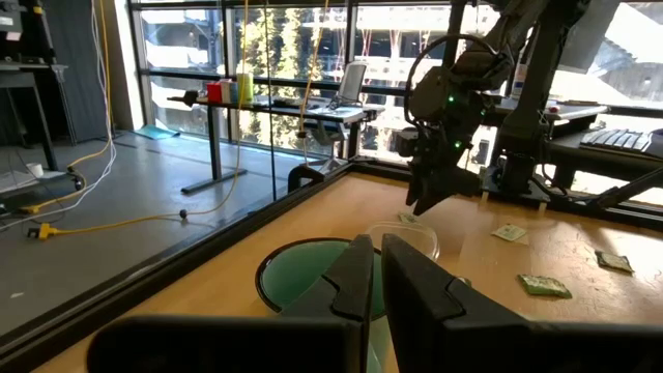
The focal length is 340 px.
> Which is at a greater distance from the camera, the spot at [113, 282] or the mug at [300, 271]?
Farther: the spot at [113, 282]
> Distance between the mug at [300, 271] and the spot at [161, 134] please
Measure in m.
It's about 4.09m.
> Given 2m, is the spot at [161, 134] nearer the camera than that?
No.
